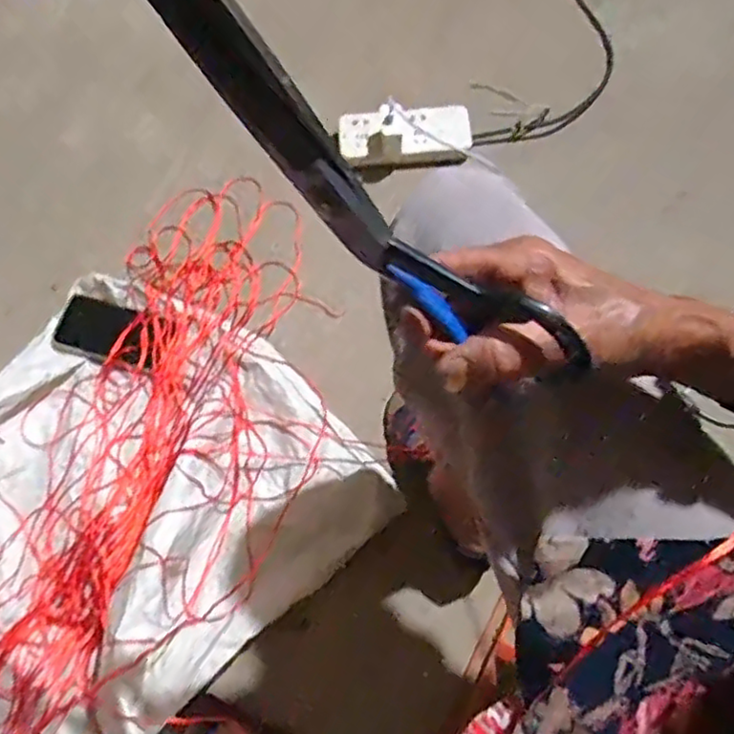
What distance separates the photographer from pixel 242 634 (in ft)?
2.419

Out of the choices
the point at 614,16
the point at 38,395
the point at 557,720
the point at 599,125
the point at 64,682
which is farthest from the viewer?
the point at 614,16

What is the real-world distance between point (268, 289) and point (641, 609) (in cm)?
65.8

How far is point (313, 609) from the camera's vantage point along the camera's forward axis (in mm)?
774

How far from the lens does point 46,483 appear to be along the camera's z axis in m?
0.811

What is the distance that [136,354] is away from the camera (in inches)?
34.05

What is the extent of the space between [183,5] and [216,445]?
619 millimetres

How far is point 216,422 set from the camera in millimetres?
810

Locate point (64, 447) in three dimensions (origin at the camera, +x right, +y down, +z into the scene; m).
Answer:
(-0.380, 0.101, 0.825)

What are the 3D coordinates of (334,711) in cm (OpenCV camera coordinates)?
(-3.7, 38.6, 73.3)

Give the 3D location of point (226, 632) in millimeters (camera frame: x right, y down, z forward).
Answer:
(-157, 296, 731)

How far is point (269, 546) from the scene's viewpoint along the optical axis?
786 millimetres

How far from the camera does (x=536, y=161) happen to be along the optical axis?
1.033m

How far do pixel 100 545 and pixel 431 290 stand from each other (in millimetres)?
635

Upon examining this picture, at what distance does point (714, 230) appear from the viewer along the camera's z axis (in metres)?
1.059

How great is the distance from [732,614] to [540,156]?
81.9 cm

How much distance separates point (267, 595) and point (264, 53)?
651 millimetres

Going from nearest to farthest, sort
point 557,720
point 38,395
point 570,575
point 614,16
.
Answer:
point 557,720 < point 570,575 < point 38,395 < point 614,16

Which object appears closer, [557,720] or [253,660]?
[557,720]

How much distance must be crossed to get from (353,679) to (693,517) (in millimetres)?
511

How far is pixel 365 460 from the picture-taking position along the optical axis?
2.680ft

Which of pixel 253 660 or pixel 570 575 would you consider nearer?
pixel 570 575

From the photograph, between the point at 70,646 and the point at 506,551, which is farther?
the point at 70,646
